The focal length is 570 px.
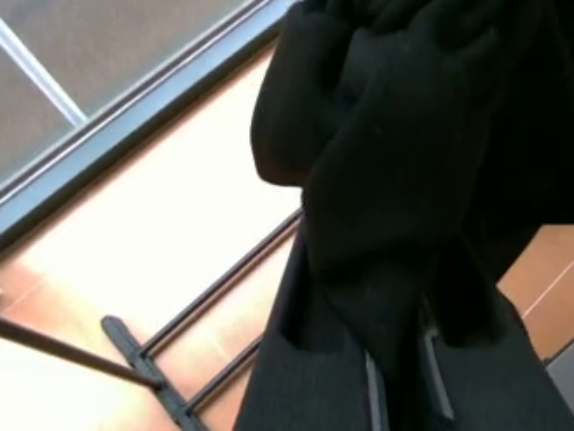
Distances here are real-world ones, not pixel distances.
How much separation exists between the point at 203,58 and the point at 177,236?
0.469m

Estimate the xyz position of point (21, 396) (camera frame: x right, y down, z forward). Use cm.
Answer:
(-58.0, 39.9, 130.6)

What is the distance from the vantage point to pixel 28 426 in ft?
4.208

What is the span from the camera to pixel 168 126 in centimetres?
150.5

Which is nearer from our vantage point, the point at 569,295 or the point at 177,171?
the point at 569,295

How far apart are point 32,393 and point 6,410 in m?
0.064

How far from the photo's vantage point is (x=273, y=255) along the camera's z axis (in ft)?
4.425

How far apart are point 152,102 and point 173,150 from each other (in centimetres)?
13.2

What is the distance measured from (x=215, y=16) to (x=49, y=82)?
0.454 m

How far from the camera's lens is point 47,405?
129.3 centimetres

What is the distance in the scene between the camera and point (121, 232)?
1410 millimetres

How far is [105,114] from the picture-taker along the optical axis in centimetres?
145.7

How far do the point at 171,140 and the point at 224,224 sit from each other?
0.904 feet

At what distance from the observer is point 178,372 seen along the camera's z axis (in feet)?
4.190

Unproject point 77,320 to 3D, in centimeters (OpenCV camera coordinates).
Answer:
(-47.4, 23.8, 134.4)

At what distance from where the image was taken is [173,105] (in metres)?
1.474

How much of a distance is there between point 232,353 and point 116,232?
415 millimetres

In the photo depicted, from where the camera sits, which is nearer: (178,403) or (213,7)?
(178,403)

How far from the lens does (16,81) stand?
48.60 inches

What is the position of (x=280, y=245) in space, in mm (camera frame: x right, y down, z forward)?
(-14, 69, 1357)
